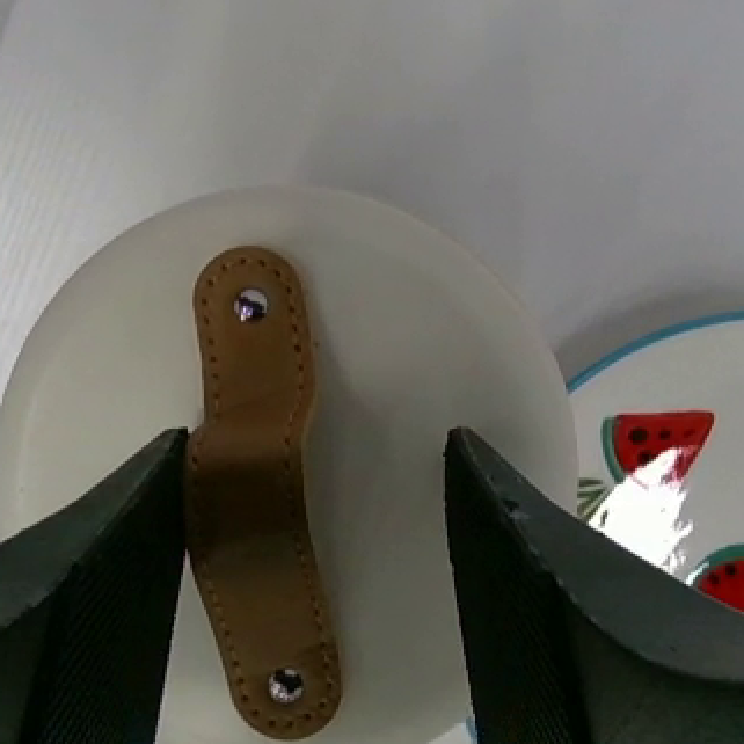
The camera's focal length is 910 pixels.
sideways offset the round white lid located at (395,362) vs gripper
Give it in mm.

Right: 13 millimetres.

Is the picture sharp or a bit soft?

A bit soft and grainy

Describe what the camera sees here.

A round off-white lid with a brown stitched strap fixed by two shiny metal studs sits on a pale surface. Two dark gripper fingers reach in from the lower left and right, one on each side of the strap. At the right edge is part of a glossy white round item with a blue rim and painted watermelon slices.

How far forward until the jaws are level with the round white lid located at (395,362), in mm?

8 millimetres.

